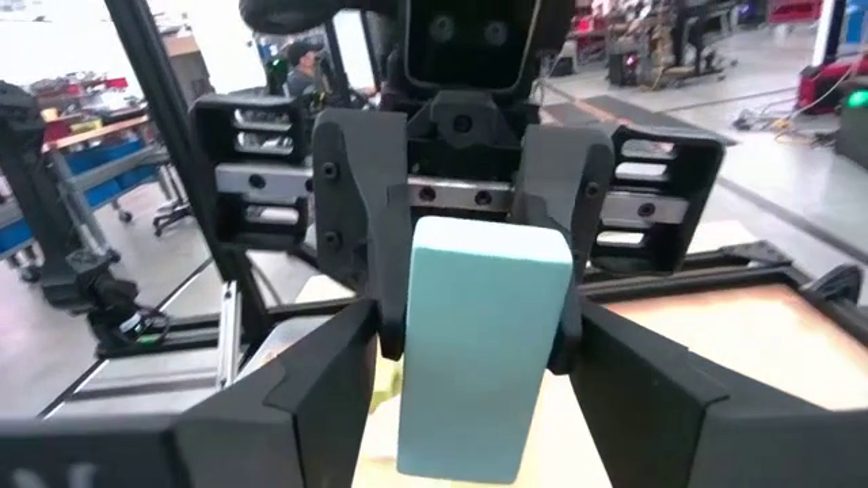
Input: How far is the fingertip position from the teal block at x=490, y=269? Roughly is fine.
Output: The fingertips are 3 cm from the teal block.
